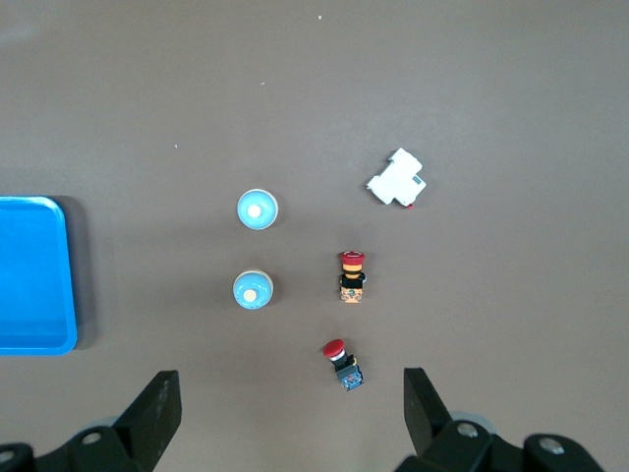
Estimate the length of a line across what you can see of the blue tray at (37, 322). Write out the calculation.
Real size ≈ 26.4 cm
Edge pixels: (38, 197), (38, 355)
Size in pixels = 355 − 197 = 158 px
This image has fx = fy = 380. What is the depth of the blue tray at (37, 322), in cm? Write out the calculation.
Distance = focal length × real size / size in pixels = 380 × 26.4 / 158 = 63.5 cm
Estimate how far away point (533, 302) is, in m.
0.619
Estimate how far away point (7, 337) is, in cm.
64.9
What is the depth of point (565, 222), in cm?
59.7
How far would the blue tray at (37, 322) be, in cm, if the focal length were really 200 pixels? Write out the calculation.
Distance = focal length × real size / size in pixels = 200 × 26.4 / 158 = 33.4 cm
